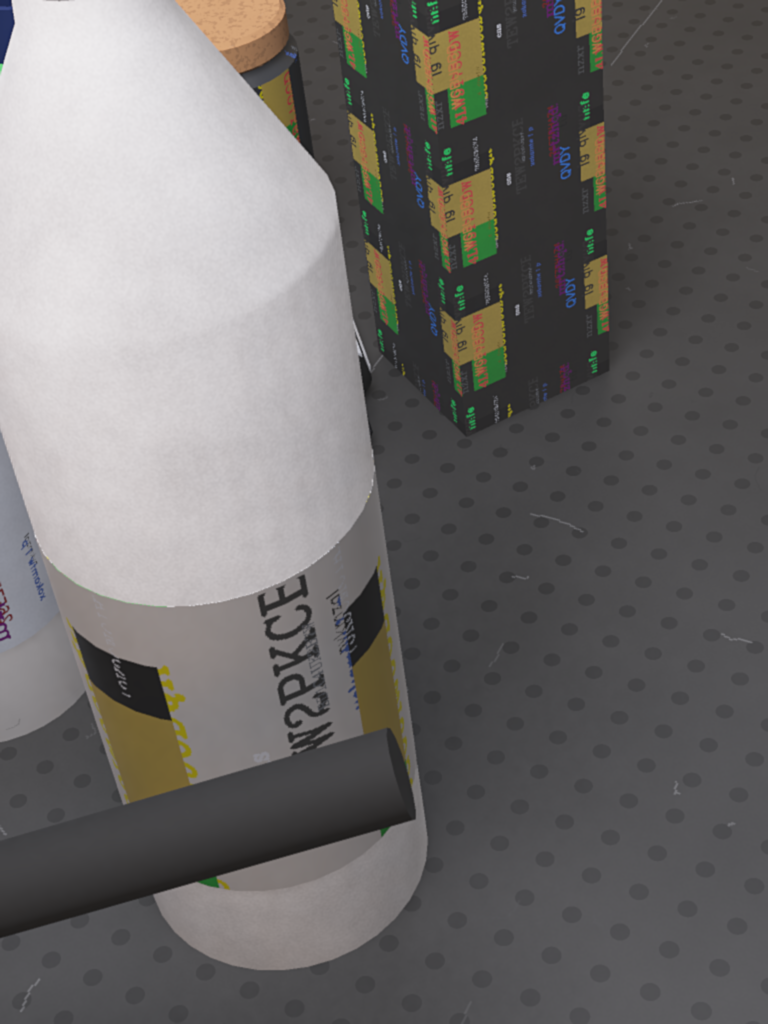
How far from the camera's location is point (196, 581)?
41.3 cm

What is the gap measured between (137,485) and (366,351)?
355 mm

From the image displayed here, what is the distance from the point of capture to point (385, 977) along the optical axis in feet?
1.698

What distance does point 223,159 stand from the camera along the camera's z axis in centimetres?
36.6

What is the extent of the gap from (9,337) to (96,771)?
0.245 meters

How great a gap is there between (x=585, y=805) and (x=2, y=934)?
21.3 centimetres

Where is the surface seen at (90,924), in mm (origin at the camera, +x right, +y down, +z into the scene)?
(-90, 126, 542)

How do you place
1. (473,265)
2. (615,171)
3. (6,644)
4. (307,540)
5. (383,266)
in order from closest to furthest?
(307,540) → (6,644) → (473,265) → (383,266) → (615,171)

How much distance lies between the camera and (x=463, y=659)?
0.606 metres

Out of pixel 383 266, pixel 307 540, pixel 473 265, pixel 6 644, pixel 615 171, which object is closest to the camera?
pixel 307 540

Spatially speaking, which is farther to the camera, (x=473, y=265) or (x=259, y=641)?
(x=473, y=265)

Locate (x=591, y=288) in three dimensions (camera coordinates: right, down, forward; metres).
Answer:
(0.080, -0.086, 0.680)

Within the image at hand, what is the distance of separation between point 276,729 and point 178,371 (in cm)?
11.8

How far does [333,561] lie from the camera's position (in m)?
0.430

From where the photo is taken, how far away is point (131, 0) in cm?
35.0

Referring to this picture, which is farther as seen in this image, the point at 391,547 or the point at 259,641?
the point at 391,547

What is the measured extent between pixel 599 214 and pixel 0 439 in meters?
0.249

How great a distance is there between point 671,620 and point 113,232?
0.308 meters

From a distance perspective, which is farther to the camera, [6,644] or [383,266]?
[383,266]

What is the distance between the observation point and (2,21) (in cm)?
79.3

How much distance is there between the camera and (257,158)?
0.373m

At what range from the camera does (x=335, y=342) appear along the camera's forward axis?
40.1 cm

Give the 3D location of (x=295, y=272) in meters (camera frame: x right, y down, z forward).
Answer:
(-0.019, -0.051, 0.377)
